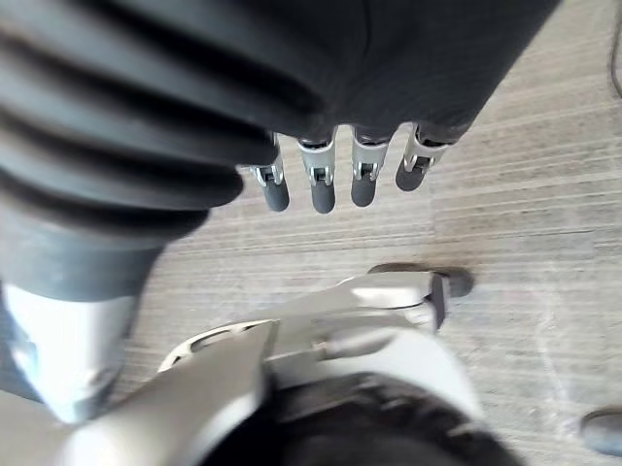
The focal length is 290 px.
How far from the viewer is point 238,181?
7.7 cm

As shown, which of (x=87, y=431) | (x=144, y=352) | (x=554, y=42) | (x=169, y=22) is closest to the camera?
(x=169, y=22)

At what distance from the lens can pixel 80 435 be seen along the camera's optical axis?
6.3cm

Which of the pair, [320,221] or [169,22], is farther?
[320,221]

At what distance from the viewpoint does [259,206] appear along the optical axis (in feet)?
2.242

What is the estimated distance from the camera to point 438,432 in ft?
0.213

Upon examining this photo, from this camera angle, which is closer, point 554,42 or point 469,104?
point 469,104

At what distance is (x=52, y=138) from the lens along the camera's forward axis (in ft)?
0.162

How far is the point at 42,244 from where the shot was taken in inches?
2.37

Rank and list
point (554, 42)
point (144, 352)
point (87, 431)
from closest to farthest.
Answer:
point (87, 431)
point (554, 42)
point (144, 352)

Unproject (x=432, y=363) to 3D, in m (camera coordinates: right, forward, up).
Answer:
(0.042, 0.094, -0.038)

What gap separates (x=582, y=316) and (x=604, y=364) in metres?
0.088

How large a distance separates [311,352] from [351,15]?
0.079 meters

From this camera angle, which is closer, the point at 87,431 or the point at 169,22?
the point at 169,22

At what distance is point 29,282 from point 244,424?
0.063 meters

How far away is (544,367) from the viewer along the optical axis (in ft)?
1.668

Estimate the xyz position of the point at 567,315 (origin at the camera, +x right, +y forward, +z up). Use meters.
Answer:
(0.445, 0.491, -0.118)

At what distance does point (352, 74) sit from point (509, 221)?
0.564 meters

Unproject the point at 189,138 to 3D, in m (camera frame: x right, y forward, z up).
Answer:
(-0.021, 0.055, 0.020)

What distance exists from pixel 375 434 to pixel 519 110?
0.620m

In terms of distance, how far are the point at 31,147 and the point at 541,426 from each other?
29.34 inches

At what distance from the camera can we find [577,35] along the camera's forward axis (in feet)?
1.522

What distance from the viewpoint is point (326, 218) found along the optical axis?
2.065ft
